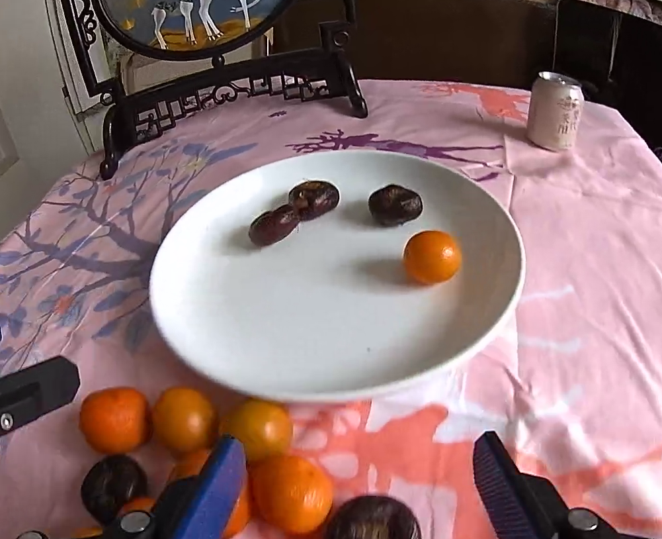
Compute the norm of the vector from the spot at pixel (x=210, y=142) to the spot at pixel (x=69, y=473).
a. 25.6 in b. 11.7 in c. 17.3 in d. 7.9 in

c

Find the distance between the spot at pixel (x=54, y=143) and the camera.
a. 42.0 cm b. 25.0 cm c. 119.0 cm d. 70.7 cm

c

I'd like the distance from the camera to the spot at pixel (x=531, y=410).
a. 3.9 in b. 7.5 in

b

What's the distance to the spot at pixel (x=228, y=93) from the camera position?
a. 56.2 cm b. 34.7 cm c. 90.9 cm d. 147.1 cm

a

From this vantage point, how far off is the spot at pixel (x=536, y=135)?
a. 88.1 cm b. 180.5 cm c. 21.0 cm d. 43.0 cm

d

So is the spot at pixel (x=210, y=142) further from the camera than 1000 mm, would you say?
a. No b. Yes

a

